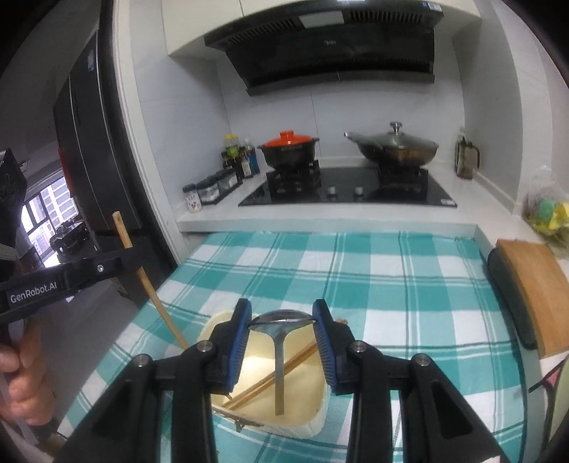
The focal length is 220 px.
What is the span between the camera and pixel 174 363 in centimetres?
6.8

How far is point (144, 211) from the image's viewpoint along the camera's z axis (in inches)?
28.40

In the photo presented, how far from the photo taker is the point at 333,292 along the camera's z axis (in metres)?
0.428

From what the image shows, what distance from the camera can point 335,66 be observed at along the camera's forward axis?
26.13 inches

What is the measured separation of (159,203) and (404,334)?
82.4 centimetres

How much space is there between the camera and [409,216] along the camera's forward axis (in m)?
0.509

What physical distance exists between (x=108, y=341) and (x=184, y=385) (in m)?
1.989

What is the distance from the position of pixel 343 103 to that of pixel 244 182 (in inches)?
24.62

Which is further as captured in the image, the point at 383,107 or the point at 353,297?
the point at 383,107

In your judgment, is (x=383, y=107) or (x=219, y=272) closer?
(x=219, y=272)

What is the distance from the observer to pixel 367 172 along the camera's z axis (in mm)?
846

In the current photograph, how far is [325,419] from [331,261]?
35.1 cm

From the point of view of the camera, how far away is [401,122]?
78.8cm

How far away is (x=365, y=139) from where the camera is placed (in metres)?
0.489

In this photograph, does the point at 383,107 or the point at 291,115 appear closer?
the point at 383,107

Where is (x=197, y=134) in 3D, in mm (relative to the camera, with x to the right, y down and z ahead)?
(-374, -506, 848)

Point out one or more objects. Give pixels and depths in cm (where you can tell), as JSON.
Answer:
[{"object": "teal checked cloth", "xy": [391, 285], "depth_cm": 40.6}, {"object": "steel spoon", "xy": [279, 356]}]

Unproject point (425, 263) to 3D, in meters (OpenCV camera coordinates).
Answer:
(0.337, 0.039, 0.430)
